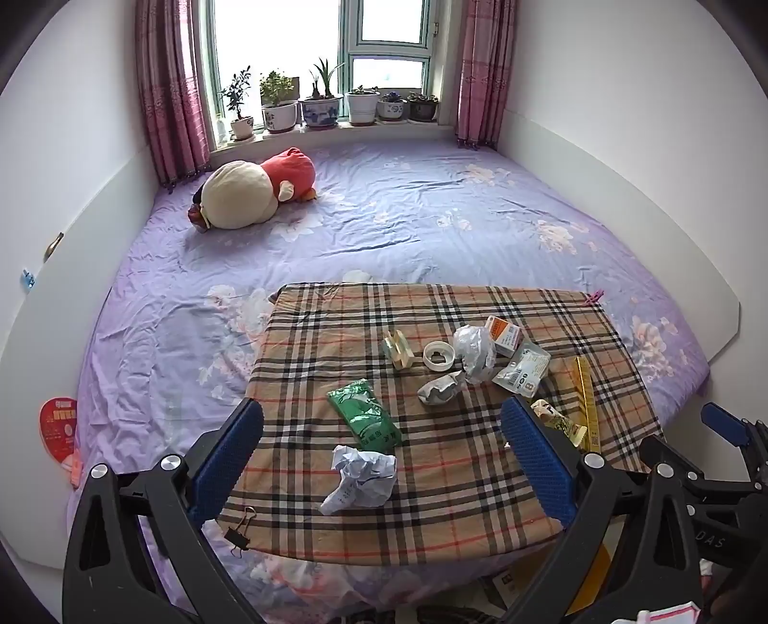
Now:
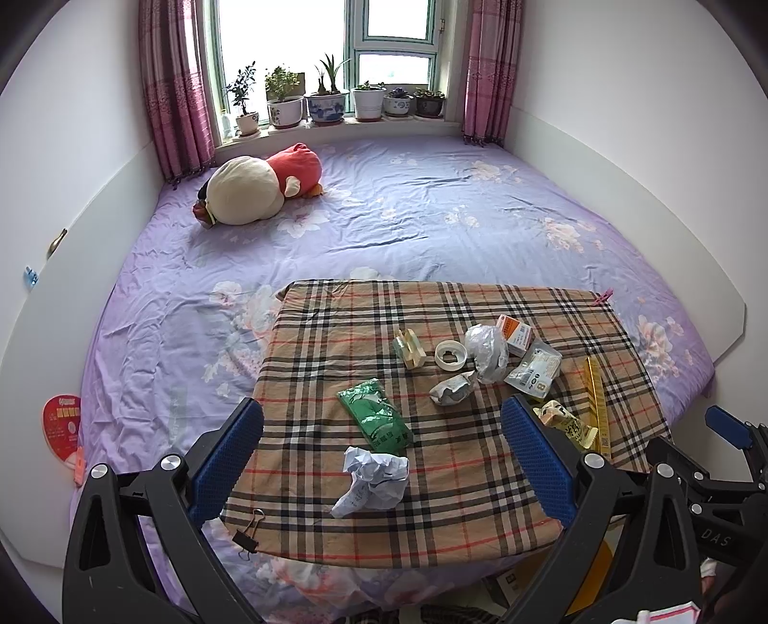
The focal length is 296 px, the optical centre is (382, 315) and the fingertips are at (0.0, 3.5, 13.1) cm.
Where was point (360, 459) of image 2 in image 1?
[347, 456]
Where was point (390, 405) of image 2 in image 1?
[379, 405]
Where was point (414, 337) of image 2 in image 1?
[402, 338]
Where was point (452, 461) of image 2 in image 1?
[440, 460]
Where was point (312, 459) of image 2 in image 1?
[302, 457]
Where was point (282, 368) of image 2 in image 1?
[273, 369]
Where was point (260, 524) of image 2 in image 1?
[252, 521]
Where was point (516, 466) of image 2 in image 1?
[505, 465]
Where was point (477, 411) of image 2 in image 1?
[465, 411]
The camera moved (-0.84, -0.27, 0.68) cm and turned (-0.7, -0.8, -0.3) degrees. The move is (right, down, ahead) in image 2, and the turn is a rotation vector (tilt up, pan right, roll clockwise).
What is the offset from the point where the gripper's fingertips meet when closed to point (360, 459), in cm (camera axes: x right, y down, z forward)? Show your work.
Match in image 1: (347, 456)
Lens distortion: small
Corrected for the turn = (347, 456) rotated by (0.7, 0.8, 0.3) degrees = (351, 451)
Parallax in x = 351 − 360 = -9 px, too small to triangulate
Depth by eye ≈ 22.6 cm
Right of the camera ≈ -1.9 cm
Down from the camera ≈ 12.0 cm
From the fingertips = (right, down, depth) − fingertips = (-1.9, 12.0, 22.6) − (0.0, 3.5, 13.1) = (-1.9, 8.5, 9.5) cm
Would the fingertips close on that exact spot? no
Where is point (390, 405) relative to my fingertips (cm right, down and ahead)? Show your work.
Match in image 1: (379, 405)
Lens distortion: small
Corrected for the turn = (379, 405) rotated by (0.7, 0.8, 0.3) degrees = (383, 401)
Parallax in x = 383 − 390 = -7 px, too small to triangulate
Depth by eye ≈ 30.6 cm
Right of the camera ≈ 0.9 cm
Down from the camera ≈ 9.6 cm
From the fingertips = (right, down, depth) − fingertips = (0.9, 9.6, 30.6) − (0.0, 3.5, 13.1) = (0.9, 6.1, 17.5) cm
Would the fingertips close on that exact spot? no
